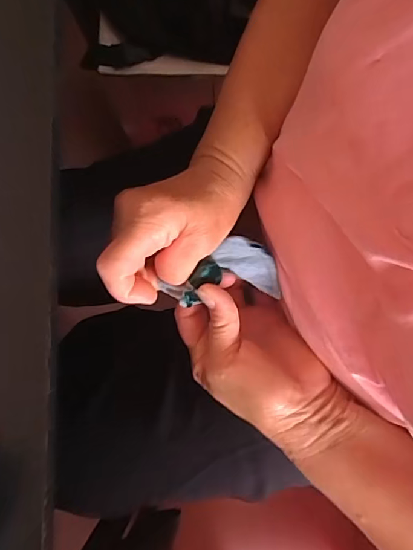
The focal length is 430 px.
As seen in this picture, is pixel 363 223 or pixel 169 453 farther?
pixel 169 453

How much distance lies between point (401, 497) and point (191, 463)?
17.7cm

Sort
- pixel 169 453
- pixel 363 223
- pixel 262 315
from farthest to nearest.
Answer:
1. pixel 169 453
2. pixel 262 315
3. pixel 363 223

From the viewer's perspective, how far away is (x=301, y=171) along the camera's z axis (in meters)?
0.266

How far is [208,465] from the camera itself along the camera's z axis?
1.273ft

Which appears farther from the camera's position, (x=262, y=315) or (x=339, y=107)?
(x=262, y=315)

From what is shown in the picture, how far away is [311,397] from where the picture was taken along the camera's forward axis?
29.7 centimetres

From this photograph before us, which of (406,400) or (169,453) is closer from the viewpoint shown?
(406,400)

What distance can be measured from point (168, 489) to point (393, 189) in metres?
0.321

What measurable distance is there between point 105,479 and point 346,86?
36.3 cm

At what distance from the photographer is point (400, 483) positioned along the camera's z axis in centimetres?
27.3

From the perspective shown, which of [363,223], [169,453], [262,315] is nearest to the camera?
[363,223]

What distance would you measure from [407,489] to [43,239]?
27.2cm

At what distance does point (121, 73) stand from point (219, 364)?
1.462ft

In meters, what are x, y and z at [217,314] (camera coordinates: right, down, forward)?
(0.009, 0.023, 0.304)

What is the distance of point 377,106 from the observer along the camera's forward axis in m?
0.200

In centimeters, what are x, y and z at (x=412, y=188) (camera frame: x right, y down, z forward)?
(9.4, -4.2, 19.3)

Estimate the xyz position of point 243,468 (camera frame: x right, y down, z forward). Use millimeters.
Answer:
(32, 156, 388)

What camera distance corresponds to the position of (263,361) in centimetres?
30.3

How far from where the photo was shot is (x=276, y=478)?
15.59 inches

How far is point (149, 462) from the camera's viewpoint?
39.4cm

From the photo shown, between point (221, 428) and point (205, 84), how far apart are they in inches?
17.45

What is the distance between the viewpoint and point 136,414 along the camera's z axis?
0.399 metres
